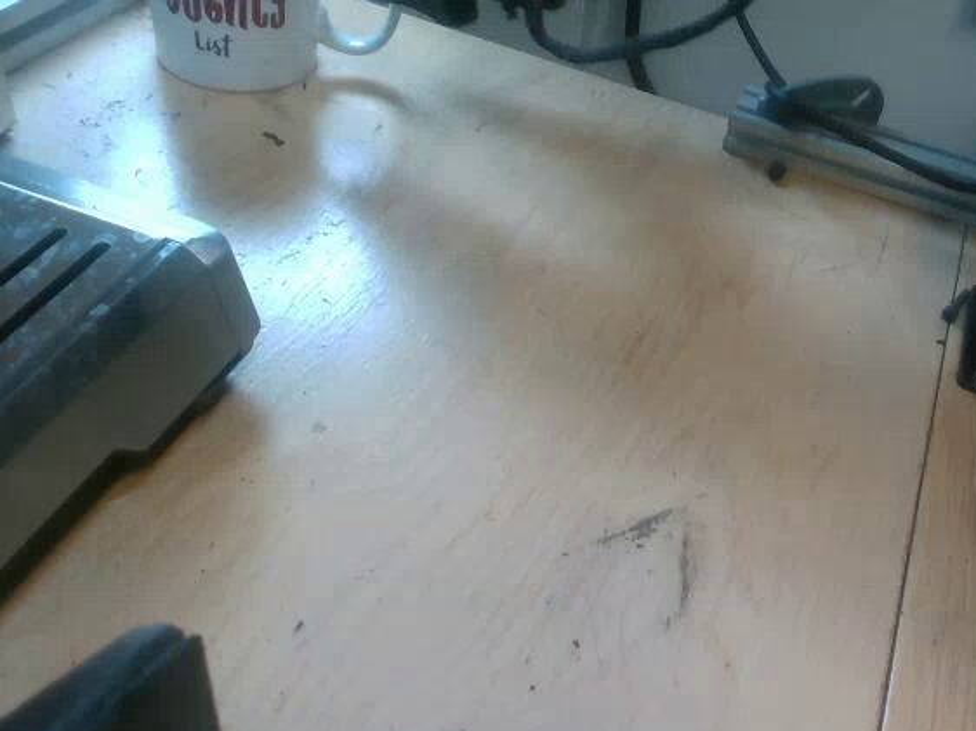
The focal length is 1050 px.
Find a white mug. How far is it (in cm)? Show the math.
Pixel: (233, 42)
Edge pixels: (157, 46), (382, 46)
Size in the image = 382 - 157 = 225 px
Actual size: about 11.3 cm
Depth = focal length * actual size / size in the image = 1050 * 11.3 / 225 = 52.7 cm
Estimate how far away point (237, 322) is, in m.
0.37
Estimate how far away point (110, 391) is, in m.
0.32
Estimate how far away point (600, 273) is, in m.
0.47
